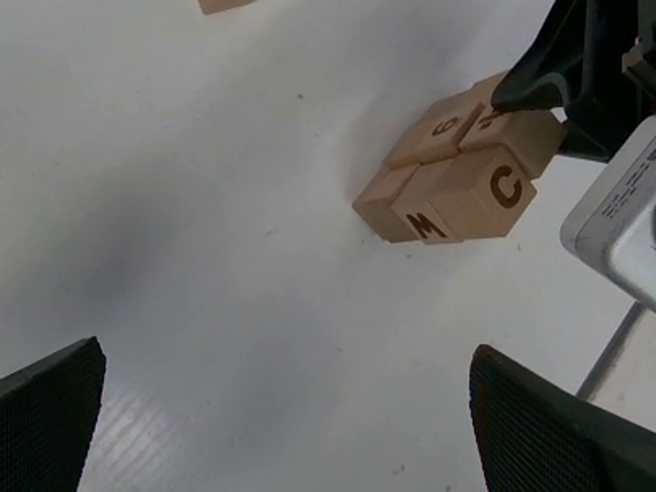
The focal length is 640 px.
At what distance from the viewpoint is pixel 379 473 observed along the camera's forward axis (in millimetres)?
366

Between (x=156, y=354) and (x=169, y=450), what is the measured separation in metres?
0.049

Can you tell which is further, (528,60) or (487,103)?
(487,103)

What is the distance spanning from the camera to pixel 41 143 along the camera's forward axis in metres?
0.289

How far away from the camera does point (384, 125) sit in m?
0.379

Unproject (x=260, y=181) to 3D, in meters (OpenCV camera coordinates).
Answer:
(-0.036, -0.034, 0.340)

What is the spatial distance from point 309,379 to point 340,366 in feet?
0.067

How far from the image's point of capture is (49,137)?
11.47 inches

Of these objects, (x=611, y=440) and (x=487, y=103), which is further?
(x=487, y=103)

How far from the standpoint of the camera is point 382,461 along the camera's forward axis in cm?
36.7

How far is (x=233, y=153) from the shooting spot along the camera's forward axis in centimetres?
33.4

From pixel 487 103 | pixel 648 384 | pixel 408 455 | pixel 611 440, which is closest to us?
pixel 611 440

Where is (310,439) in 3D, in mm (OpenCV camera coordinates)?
(-10, 107, 346)

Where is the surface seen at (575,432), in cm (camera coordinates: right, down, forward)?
(3.6, 2.7, 9.1)

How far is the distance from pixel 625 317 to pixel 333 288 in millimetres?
247

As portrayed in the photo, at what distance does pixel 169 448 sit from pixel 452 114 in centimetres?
22.7

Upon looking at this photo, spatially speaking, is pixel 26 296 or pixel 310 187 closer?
pixel 26 296

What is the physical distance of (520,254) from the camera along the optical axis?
1.395 ft

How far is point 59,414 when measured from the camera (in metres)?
0.122

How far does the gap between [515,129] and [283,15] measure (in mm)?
146

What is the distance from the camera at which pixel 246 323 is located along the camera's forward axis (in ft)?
1.090

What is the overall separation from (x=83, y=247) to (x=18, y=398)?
0.202 m

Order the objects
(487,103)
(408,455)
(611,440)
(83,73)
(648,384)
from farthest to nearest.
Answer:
(648,384)
(408,455)
(487,103)
(83,73)
(611,440)
